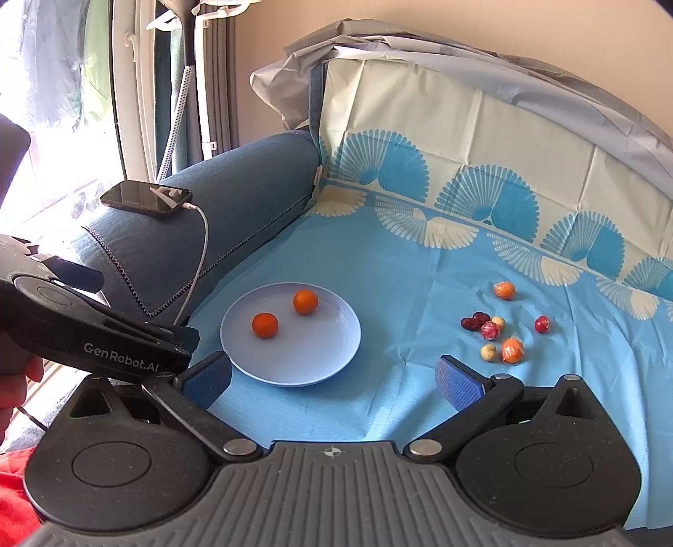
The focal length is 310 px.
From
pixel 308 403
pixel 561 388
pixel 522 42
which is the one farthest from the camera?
pixel 522 42

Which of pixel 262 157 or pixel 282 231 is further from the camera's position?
pixel 282 231

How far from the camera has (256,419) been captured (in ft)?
1.168

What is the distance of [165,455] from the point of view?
50 millimetres

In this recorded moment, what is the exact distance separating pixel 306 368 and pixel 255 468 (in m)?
0.368

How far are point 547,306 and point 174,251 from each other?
0.685 meters

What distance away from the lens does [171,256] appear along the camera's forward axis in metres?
0.419

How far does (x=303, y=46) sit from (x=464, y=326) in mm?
794

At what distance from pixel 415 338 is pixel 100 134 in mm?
1623

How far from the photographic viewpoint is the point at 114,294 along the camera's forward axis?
1.115ft

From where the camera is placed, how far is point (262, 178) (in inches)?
24.37

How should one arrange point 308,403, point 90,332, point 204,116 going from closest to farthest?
1. point 90,332
2. point 308,403
3. point 204,116

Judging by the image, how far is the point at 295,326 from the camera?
0.472 m

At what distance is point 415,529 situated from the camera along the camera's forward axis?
0.036 metres

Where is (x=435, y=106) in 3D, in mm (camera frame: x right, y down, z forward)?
(248, -430, 656)

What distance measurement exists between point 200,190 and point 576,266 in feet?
2.911

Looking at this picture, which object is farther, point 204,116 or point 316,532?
point 204,116

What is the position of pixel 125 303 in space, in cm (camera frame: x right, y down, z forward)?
(-27.8, 2.8, 35.3)

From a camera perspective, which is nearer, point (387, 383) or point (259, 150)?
point (387, 383)

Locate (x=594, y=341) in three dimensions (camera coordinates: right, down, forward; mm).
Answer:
(518, 118, 459)

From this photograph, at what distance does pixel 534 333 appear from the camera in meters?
0.481

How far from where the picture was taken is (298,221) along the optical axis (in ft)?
2.420

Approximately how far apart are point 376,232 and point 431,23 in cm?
65.0
